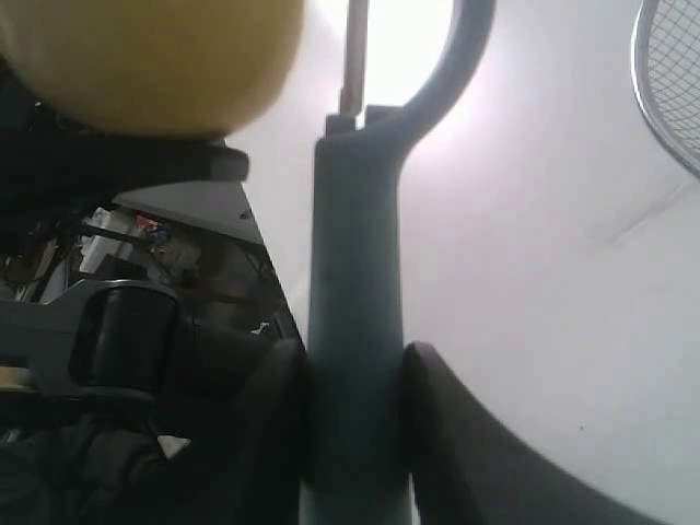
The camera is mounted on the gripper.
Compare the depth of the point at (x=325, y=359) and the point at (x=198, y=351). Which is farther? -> the point at (x=198, y=351)
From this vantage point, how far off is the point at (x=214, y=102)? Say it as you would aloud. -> four inches
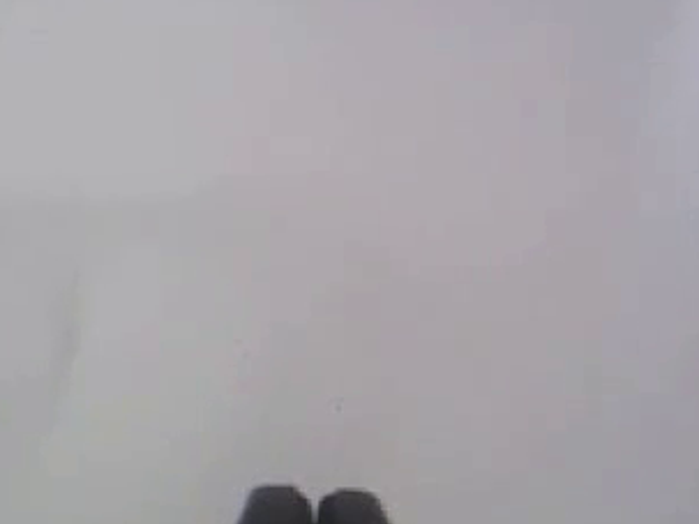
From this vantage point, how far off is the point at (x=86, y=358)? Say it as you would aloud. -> sixteen inches
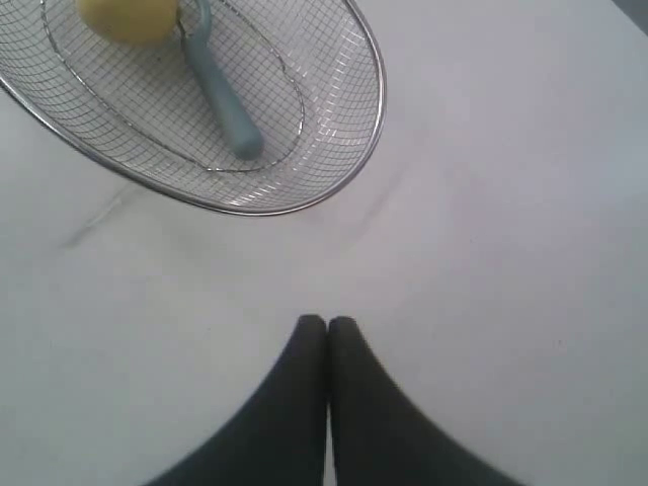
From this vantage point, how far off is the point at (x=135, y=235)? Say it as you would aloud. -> thirteen inches
